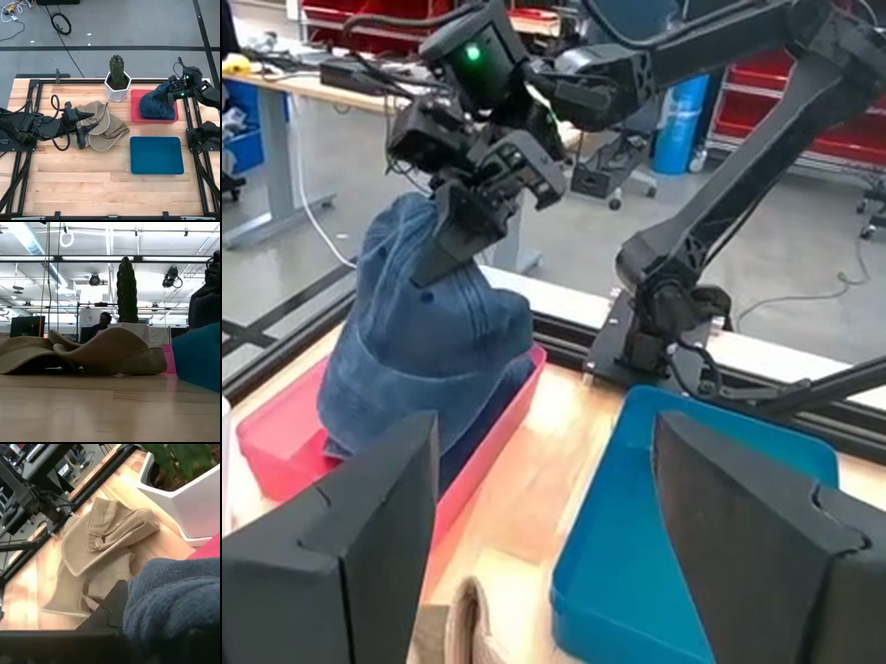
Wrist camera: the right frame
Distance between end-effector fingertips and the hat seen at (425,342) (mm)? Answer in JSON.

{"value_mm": 345}

